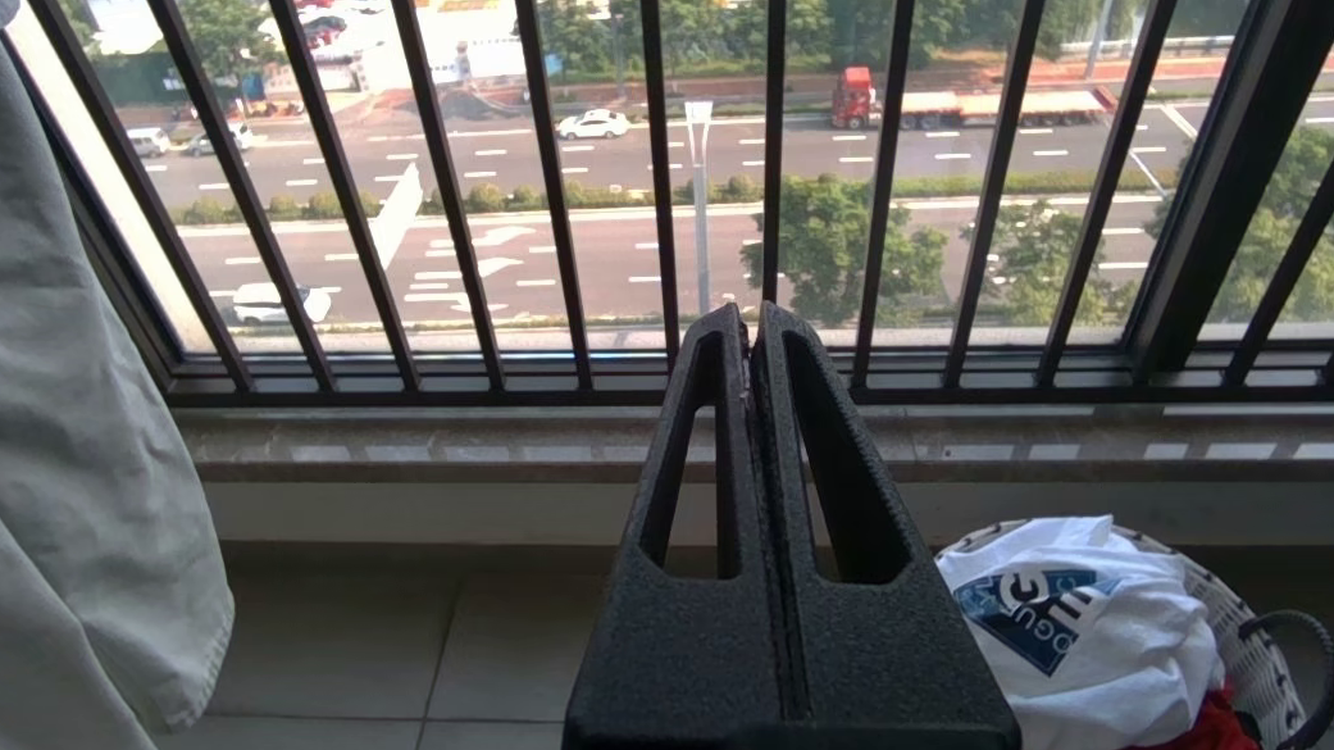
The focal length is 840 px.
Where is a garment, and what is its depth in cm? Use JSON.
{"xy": [1086, 617], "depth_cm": 77.1}
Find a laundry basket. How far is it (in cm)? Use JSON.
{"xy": [1256, 666], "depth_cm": 84.4}
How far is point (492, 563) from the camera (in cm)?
134.6
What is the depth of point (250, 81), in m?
0.931
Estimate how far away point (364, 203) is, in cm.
103.6
